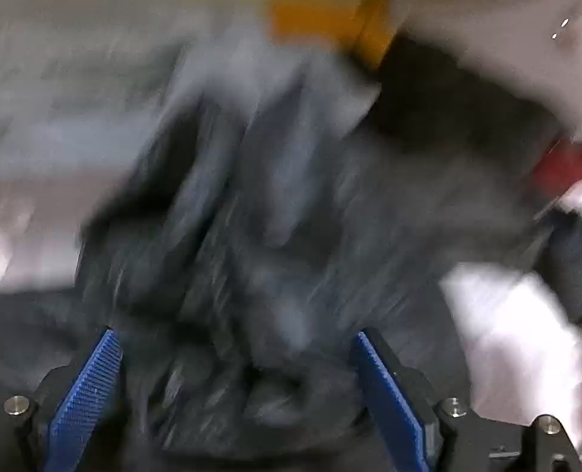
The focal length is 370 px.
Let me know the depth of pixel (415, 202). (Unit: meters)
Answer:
Somewhere near 0.428 meters.
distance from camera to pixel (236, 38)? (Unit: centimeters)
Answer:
Roughly 61.4 centimeters.
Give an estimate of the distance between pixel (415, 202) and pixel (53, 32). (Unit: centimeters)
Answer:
They're about 61.1 centimeters apart.
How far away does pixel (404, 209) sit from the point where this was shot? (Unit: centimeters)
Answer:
It's about 41.8 centimeters away.
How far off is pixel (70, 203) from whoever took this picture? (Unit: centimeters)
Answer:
Around 37.0 centimeters.
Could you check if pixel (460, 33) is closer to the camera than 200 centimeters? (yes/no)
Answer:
Yes.
